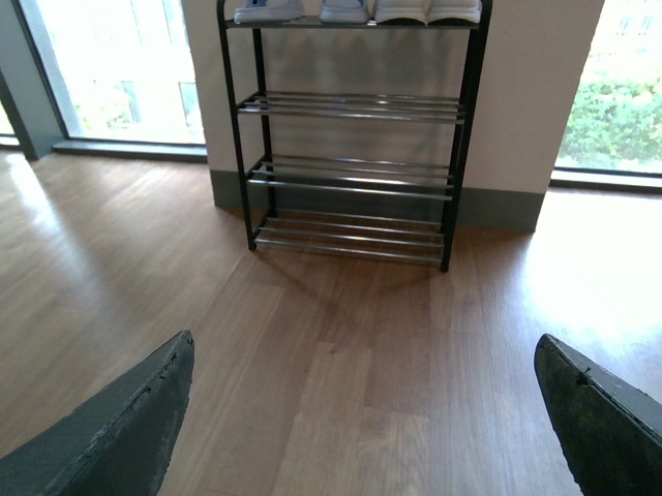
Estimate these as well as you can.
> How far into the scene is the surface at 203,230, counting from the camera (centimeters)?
About 115.4 centimeters from the camera.
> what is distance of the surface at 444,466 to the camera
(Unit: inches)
The depth is 23.4 inches.
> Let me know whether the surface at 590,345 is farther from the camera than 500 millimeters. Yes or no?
Yes.
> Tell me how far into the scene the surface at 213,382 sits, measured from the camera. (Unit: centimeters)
I'd say 72.3 centimeters.
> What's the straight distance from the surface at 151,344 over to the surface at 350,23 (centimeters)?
Estimated: 72.9 centimeters.
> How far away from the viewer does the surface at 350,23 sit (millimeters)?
Its depth is about 783 millimeters.
